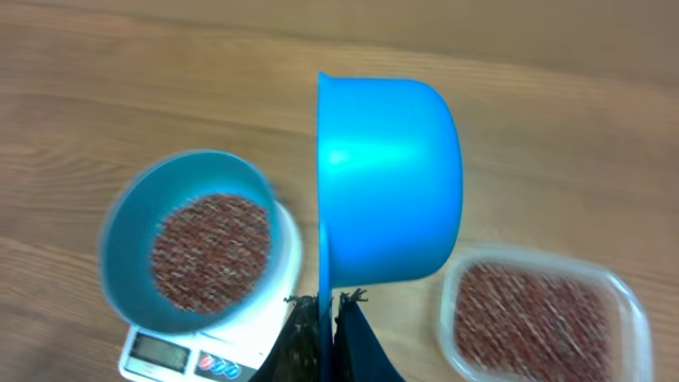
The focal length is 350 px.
* **the spot at pixel 176,285 camera range:** 0.331m
* **the spot at pixel 239,215 distance from lens:** 0.359m
* **the spot at pixel 369,357 depth value:** 0.062m
* **the spot at pixel 275,61 z-depth:** 0.492m
* **the spot at pixel 272,29 distance to camera:** 0.511m
* **range to the spot at pixel 345,161:** 0.088m
